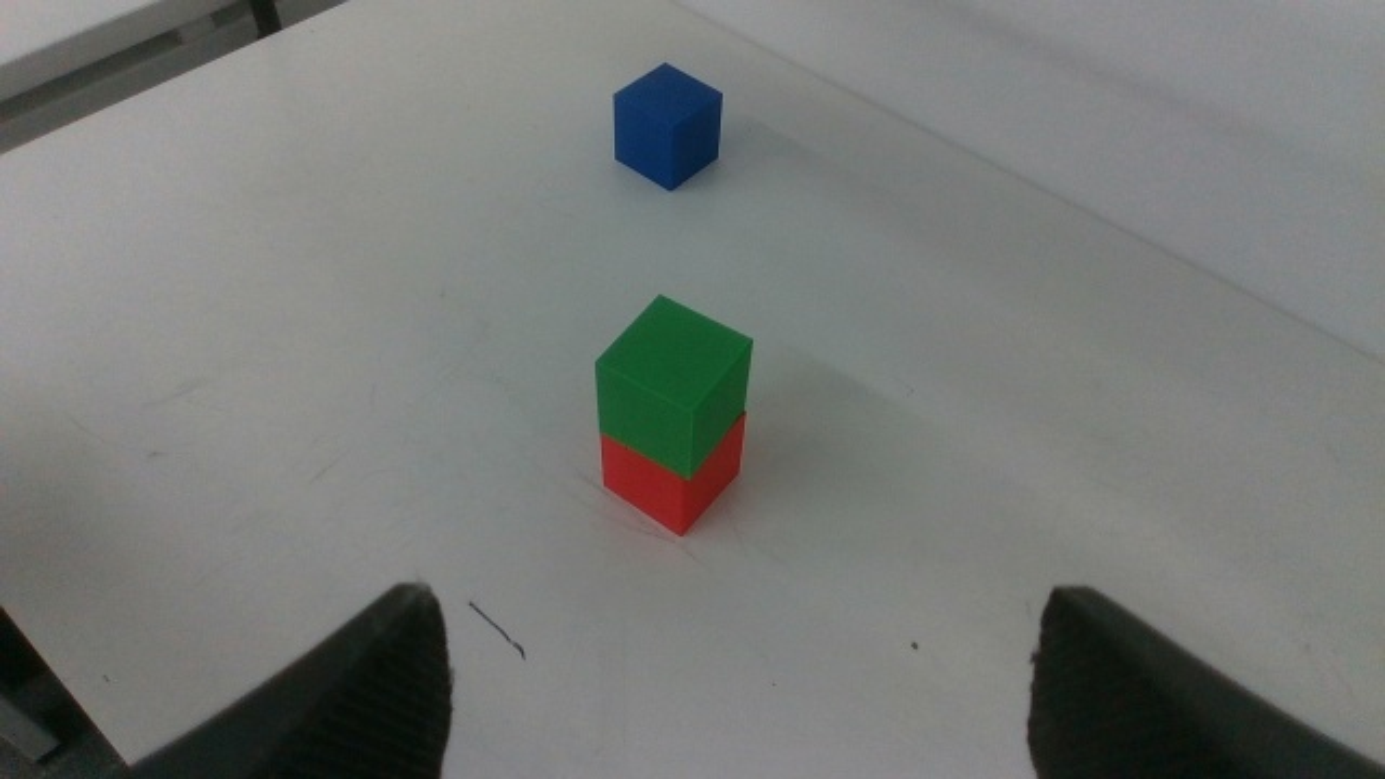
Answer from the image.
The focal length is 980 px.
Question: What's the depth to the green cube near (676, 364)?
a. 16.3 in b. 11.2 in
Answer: a.

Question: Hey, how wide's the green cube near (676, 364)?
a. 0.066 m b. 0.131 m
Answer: a.

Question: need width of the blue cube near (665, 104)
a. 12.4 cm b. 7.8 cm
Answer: b.

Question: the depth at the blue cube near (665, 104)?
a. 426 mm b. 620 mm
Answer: b.

